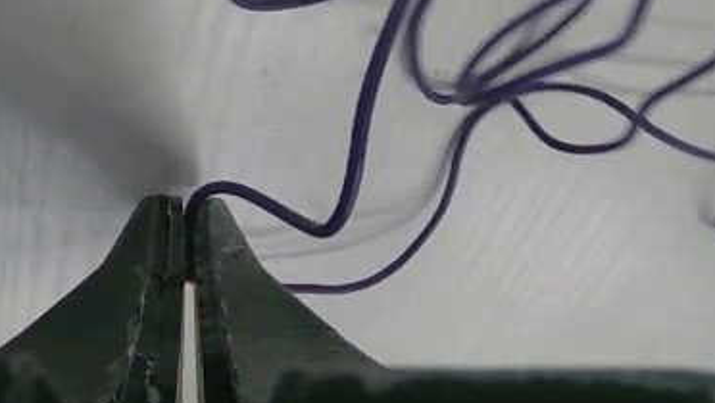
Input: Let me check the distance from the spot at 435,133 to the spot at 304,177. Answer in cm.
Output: 2.7 centimetres.
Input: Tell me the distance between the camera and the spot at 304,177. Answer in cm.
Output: 16.3 centimetres.
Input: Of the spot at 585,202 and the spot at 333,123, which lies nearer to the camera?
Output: The spot at 333,123.
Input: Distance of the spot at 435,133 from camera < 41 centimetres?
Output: Yes.
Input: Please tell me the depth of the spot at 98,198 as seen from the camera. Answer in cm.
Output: 14.8 centimetres.
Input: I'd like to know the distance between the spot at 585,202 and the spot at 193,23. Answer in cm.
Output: 10.9 centimetres.
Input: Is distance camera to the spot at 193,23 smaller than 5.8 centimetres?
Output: No.
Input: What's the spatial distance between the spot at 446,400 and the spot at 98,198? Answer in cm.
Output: 12.4 centimetres.
